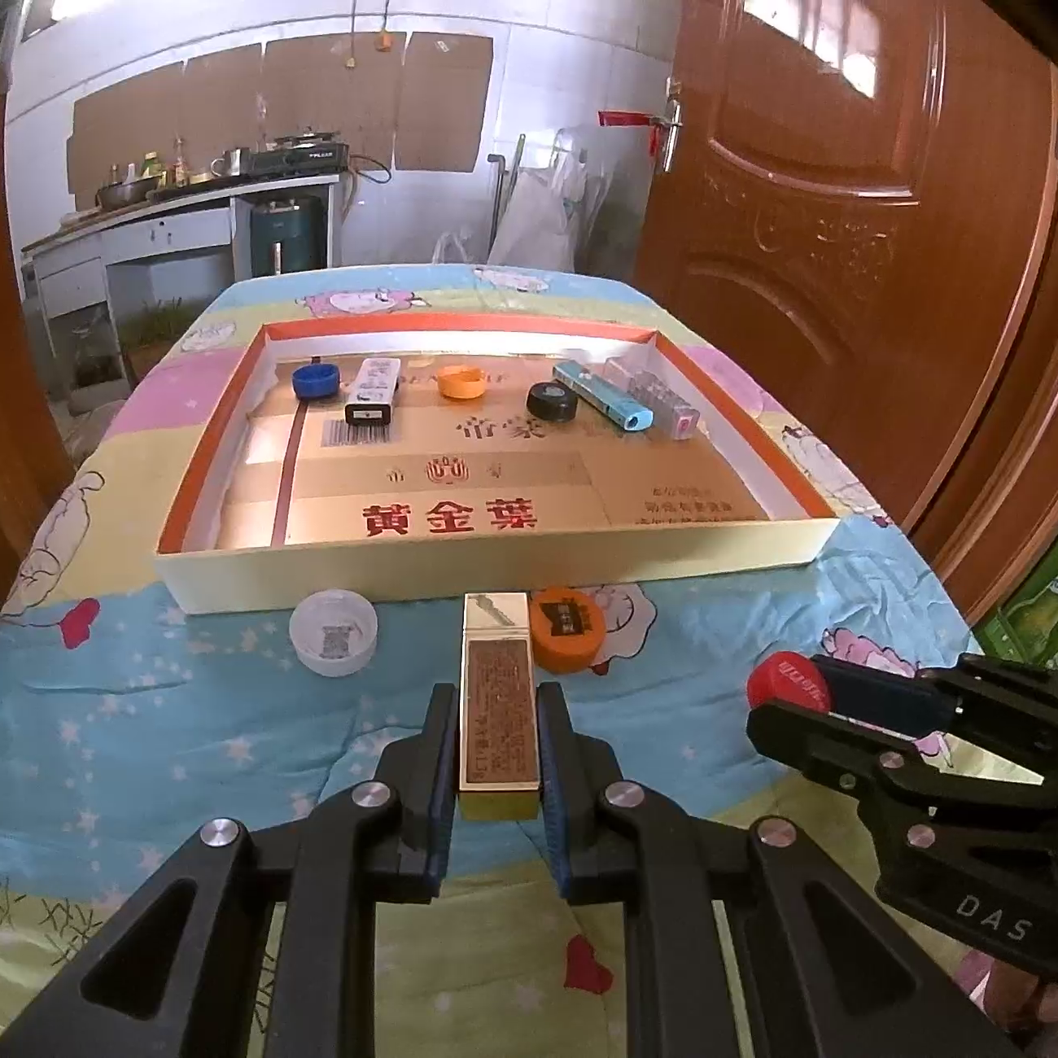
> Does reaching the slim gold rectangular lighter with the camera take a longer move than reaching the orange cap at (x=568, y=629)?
No
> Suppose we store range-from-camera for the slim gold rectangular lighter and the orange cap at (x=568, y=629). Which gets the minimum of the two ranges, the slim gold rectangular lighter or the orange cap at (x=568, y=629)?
The slim gold rectangular lighter
